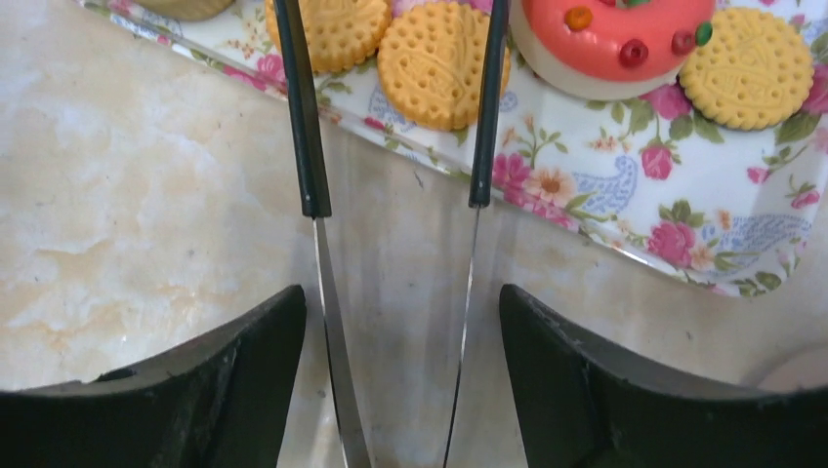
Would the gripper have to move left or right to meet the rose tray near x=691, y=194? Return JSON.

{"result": "right"}

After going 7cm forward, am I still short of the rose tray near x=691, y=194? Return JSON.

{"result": false}

